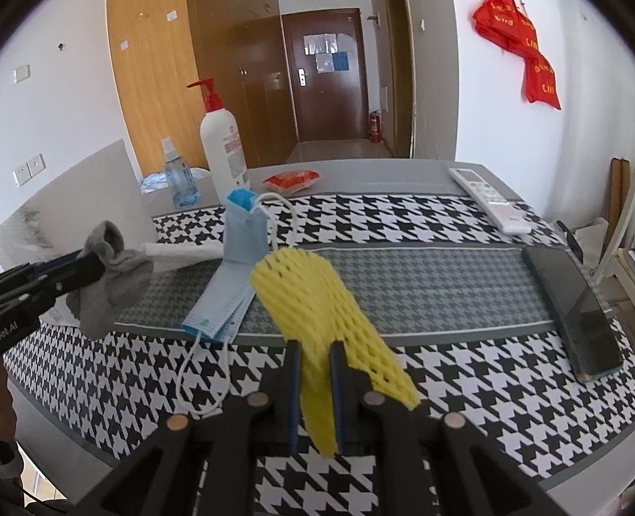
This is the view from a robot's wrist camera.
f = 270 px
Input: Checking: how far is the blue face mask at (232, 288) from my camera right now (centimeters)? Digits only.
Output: 22.2
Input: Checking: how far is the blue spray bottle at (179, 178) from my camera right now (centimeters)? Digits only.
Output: 38.6
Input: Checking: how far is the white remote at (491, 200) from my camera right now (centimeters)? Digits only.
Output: 28.8
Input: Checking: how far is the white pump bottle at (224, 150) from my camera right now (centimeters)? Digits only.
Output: 33.0
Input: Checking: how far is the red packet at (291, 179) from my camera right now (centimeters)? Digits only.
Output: 36.7
